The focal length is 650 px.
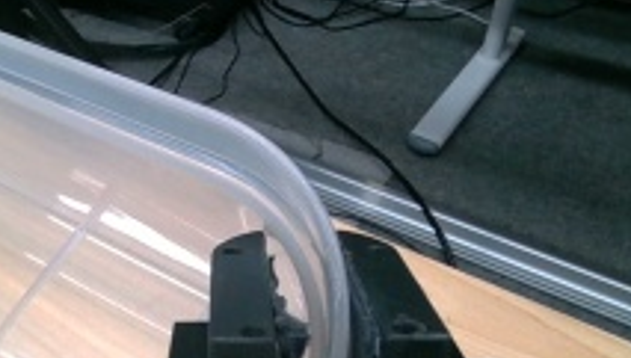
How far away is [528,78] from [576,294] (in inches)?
24.07

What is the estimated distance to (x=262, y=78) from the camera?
5.022 feet

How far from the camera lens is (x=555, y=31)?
1.700 metres

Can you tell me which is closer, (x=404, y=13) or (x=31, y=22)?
(x=31, y=22)

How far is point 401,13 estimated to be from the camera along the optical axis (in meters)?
1.746

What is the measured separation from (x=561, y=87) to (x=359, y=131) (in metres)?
0.486

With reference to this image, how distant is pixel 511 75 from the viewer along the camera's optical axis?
1.559 metres

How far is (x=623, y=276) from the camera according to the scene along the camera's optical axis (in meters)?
1.157

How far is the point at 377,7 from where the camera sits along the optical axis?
5.759 feet

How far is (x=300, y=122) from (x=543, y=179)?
502mm

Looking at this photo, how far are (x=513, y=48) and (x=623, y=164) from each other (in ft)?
1.279

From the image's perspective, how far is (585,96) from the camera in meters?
1.512

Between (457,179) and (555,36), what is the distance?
59.2 centimetres

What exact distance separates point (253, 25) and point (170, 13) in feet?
0.734

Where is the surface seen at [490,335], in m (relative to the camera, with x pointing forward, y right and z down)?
(0.256, 0.068, 0.062)

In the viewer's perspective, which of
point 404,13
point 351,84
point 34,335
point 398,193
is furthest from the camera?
point 404,13

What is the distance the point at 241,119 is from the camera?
1.422 metres

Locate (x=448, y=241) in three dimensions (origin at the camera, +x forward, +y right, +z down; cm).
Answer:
(117.9, 23.5, 11.4)

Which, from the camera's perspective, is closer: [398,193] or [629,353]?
[629,353]

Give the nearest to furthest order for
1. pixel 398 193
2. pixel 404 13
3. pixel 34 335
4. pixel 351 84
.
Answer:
pixel 34 335 → pixel 398 193 → pixel 351 84 → pixel 404 13

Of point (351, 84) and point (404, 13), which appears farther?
point (404, 13)

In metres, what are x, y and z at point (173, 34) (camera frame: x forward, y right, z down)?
(1.594, -0.353, -0.355)

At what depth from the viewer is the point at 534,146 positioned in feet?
4.541
